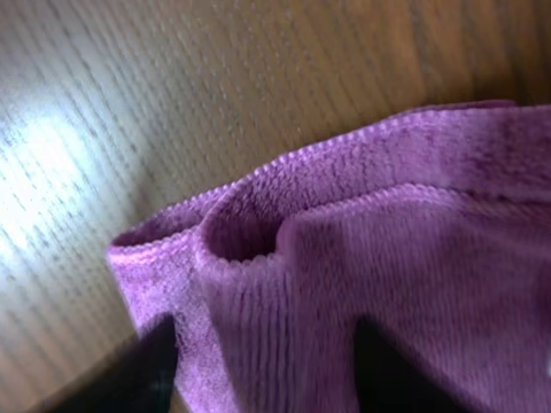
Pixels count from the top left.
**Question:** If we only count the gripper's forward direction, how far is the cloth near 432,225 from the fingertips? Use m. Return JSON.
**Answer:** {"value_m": 0.044}

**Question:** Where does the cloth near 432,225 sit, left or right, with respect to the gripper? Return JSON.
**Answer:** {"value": "right"}

